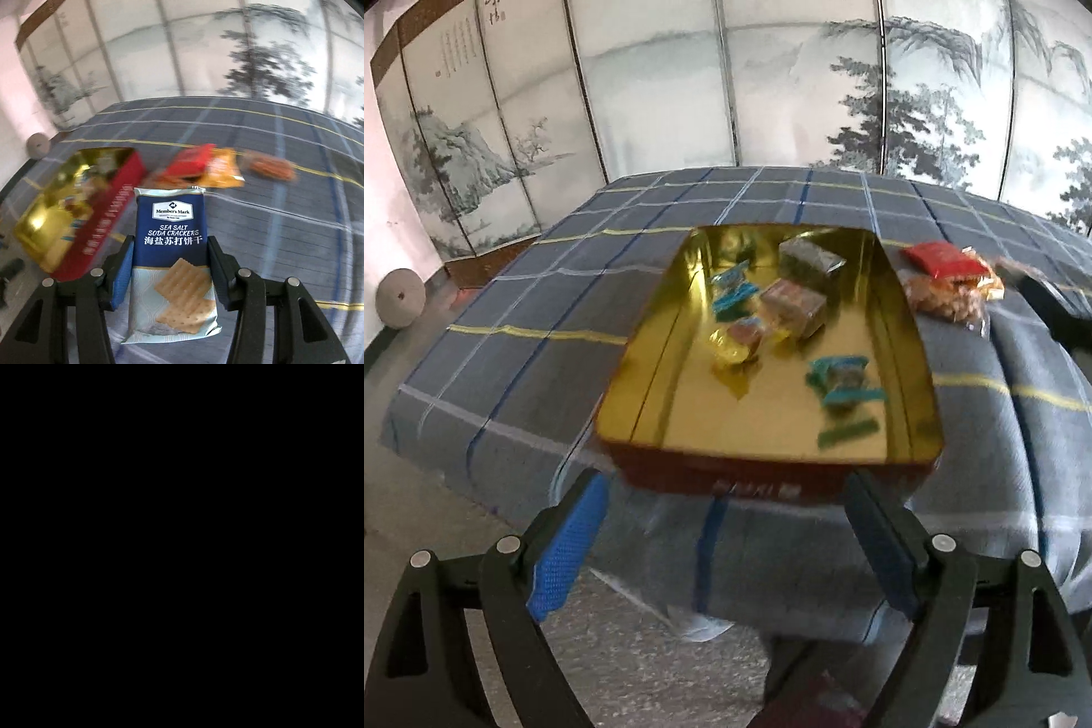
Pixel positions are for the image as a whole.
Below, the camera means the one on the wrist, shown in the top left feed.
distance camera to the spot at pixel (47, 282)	5 cm
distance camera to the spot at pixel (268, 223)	20 cm
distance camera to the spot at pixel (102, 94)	126 cm
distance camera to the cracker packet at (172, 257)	10 cm
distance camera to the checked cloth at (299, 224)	18 cm
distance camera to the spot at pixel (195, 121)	43 cm
